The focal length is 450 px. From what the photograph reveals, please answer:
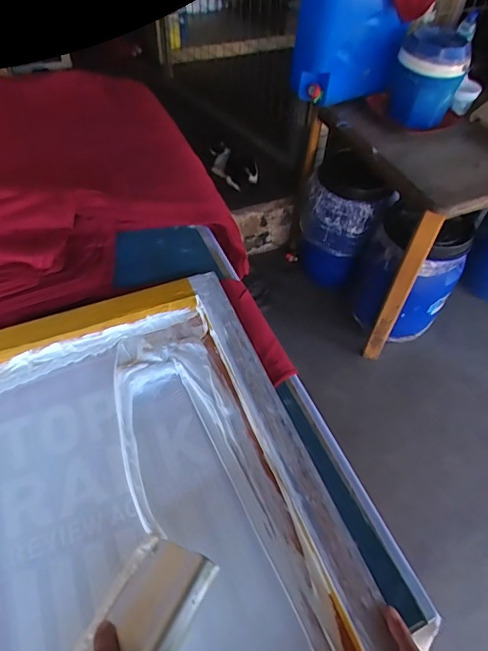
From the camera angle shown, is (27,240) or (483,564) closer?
(27,240)

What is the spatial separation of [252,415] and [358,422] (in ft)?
4.452

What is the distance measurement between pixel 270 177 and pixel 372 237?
717mm

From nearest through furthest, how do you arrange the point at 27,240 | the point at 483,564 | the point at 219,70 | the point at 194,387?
the point at 194,387
the point at 27,240
the point at 483,564
the point at 219,70

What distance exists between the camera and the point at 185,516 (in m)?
0.513

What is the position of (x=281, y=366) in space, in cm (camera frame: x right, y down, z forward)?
(5.3, 5.9, 65.0)

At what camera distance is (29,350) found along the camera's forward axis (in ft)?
2.096

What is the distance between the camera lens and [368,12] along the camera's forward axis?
119.6 cm

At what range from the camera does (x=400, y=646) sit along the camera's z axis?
425 mm

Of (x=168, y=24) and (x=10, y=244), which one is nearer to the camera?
(x=10, y=244)

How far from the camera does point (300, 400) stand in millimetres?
628

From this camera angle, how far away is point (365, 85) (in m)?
1.342

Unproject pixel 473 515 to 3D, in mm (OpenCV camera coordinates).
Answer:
(832, 689, 1644)

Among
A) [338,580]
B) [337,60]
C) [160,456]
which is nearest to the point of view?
[338,580]

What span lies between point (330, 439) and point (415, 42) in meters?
1.107

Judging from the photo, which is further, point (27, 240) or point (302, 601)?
point (27, 240)

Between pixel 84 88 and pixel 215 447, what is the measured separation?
81.4 cm

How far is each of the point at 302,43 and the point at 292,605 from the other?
141.1 cm

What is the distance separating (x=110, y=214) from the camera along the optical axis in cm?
75.7

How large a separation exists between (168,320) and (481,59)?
151.8 cm

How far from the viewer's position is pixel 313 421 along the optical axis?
608 mm

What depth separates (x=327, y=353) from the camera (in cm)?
187.9

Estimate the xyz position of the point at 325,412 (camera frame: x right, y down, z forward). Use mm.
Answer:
(338, 363, 1890)
